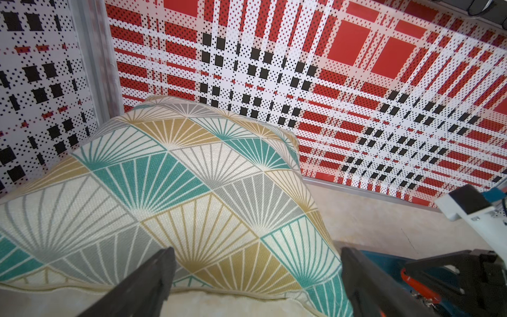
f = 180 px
For alignment with the cushion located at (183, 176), is a rightward move of the end effector required? (yes/no)
No.
how far forward along the tool axis is the cushion relative to the finger tips
No need to be exact.
Around 11 cm to go.
